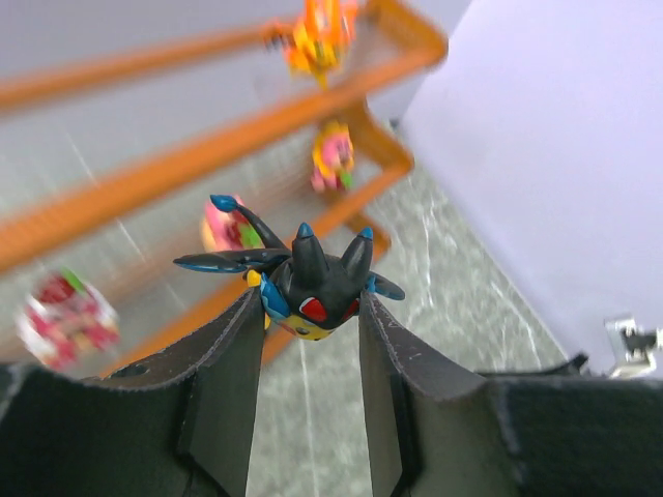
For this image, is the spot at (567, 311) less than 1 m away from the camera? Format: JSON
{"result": true}
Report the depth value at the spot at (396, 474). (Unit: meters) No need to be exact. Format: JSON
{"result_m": 0.07}
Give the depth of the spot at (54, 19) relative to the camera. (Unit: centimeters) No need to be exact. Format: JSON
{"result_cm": 40}
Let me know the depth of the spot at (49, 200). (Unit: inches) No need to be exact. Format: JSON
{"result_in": 7}
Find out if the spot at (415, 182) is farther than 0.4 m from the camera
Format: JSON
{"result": true}
